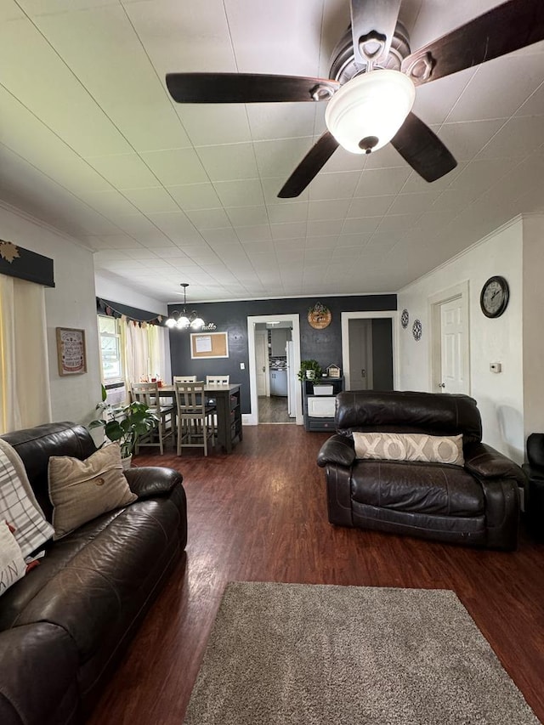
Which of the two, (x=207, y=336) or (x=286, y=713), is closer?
(x=286, y=713)

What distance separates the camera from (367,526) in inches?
90.9

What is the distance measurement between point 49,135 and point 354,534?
10.2ft

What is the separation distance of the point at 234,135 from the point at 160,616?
256 cm

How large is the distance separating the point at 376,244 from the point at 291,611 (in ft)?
10.5

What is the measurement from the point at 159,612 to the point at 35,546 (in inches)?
29.3

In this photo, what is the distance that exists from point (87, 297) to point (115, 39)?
2425 millimetres

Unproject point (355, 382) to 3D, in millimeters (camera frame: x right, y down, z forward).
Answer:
(1939, 473, 6973)

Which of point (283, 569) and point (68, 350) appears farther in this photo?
point (68, 350)

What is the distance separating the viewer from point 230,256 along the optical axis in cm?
340

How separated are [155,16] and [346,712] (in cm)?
257

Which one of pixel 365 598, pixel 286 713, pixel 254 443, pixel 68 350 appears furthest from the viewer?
pixel 254 443

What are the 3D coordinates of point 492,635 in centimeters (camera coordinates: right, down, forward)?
(107, 133, 146)

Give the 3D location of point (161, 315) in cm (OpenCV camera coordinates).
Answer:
(-214, -90, 582)

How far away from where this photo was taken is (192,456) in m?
4.29

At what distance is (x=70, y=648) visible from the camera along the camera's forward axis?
3.31 ft

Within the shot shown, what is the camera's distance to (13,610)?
1148mm

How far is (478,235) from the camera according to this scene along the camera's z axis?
2.95 m

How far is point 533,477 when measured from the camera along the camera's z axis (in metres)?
2.23

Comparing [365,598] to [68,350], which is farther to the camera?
[68,350]

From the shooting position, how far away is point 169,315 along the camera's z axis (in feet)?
20.5

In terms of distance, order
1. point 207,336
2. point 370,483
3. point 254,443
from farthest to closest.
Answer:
1. point 207,336
2. point 254,443
3. point 370,483

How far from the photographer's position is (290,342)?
632 centimetres
